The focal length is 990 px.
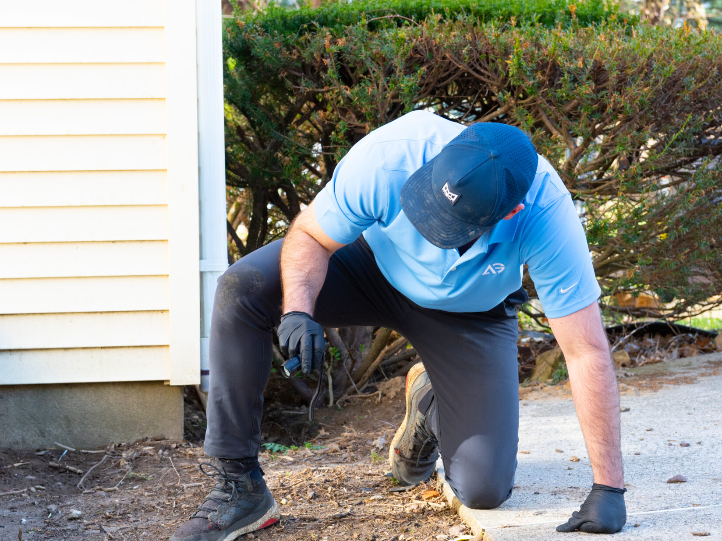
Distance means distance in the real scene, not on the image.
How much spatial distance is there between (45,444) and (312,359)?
1988 millimetres

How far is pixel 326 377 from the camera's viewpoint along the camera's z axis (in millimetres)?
5070

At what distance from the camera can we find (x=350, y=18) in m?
4.58

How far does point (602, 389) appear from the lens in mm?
2562

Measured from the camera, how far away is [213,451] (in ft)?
9.37

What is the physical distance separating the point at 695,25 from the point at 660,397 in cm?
298

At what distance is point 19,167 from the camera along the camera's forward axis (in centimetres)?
395

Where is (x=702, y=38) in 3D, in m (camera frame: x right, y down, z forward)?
(1.57, -1.07, 4.74)

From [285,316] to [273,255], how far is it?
31cm

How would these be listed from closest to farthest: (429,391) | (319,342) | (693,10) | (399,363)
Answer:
(319,342) → (429,391) → (399,363) → (693,10)

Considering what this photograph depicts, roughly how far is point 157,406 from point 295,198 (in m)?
1.32

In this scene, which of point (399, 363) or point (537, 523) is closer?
point (537, 523)

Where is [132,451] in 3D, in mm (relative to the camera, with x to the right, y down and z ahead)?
(-959, 757, 4085)

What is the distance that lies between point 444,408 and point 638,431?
110cm

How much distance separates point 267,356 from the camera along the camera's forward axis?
290 centimetres

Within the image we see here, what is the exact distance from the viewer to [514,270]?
9.34 ft

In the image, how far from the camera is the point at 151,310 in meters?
4.11

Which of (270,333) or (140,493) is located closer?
(270,333)

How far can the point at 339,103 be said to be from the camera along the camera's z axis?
14.8ft

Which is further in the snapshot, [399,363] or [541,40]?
[399,363]

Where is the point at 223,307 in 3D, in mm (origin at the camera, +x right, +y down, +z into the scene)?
(-398, 108, 2845)

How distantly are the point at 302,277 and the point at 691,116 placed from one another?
2.52 metres

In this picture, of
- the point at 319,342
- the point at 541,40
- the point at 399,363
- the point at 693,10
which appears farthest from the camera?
the point at 693,10
